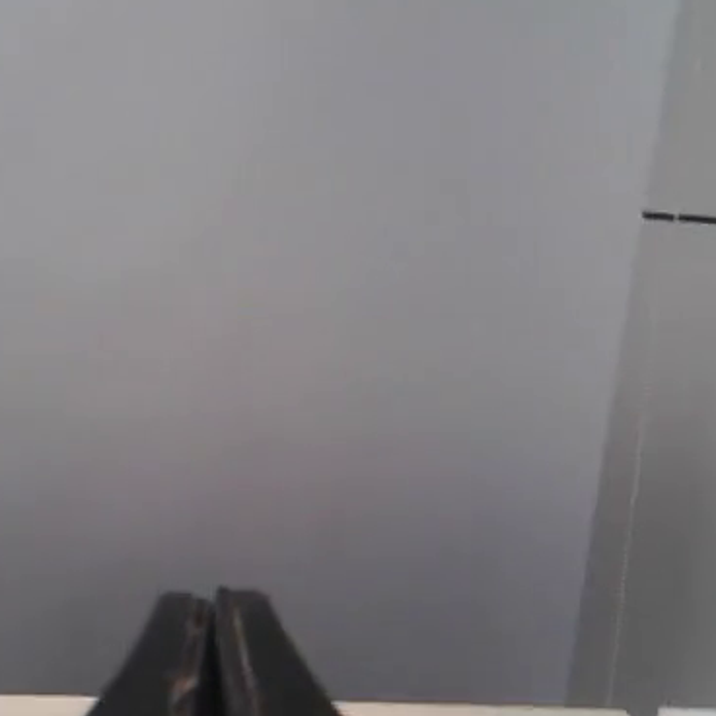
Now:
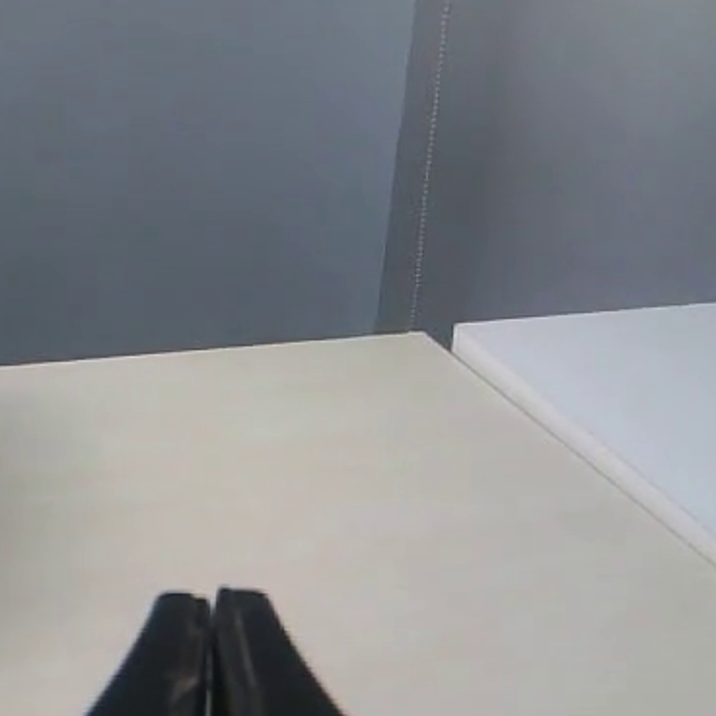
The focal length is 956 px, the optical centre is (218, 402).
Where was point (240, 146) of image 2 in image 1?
[429, 488]
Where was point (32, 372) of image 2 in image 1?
hidden
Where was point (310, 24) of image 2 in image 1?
[501, 385]
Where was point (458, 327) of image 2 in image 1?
[661, 711]
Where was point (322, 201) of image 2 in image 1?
[508, 545]
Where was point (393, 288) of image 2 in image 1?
[584, 638]
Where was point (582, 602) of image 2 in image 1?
out of view
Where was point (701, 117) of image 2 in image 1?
out of view
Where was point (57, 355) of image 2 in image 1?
hidden
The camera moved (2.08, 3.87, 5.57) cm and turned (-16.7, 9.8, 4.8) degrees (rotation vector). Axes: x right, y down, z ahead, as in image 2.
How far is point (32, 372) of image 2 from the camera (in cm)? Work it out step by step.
Match in image 1: hidden, so can't triangulate
Depth by eye ~ 69.0 cm
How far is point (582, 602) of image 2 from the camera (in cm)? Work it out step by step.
Match in image 1: out of view, so can't triangulate
Depth by eye ~ 46.5 cm
